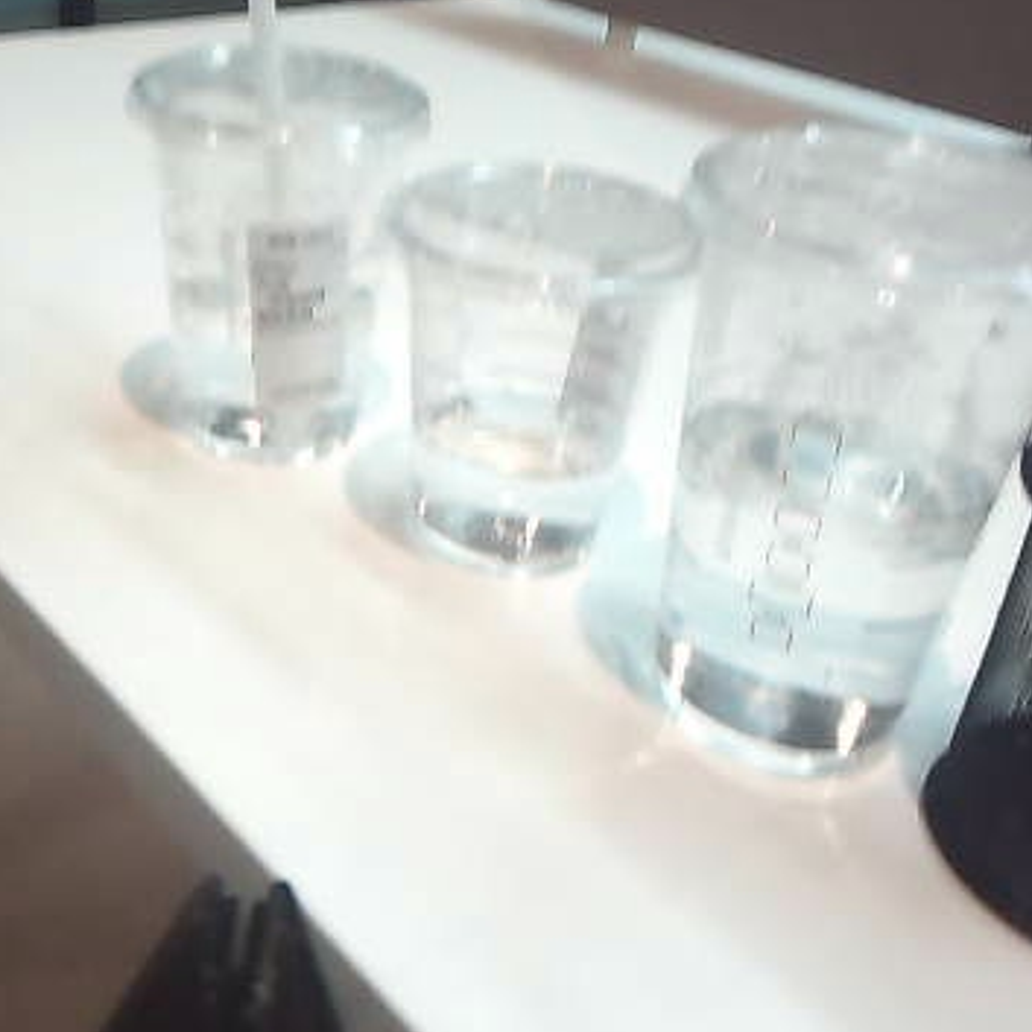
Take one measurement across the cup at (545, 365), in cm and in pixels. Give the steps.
Real size ~ 12.4 cm
Edges: (545, 165), (545, 568)
Size in pixels = 568 - 165 = 403 px
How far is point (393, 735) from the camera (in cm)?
34.0
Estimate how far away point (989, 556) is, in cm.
43.3
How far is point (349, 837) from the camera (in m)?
0.309
